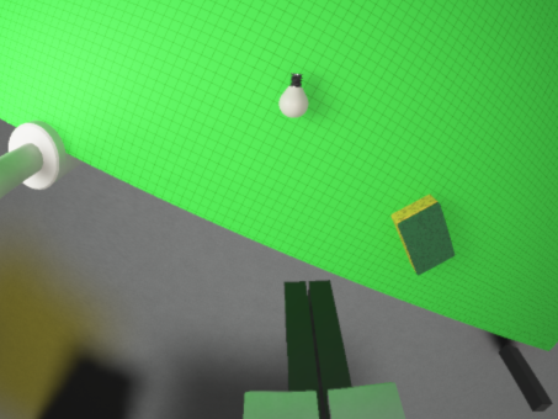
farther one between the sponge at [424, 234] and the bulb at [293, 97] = The sponge
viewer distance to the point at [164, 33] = 31.5 cm
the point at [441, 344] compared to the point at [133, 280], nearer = The point at [133, 280]
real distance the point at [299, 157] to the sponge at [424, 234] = 18.4 cm
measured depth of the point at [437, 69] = 33.8 cm
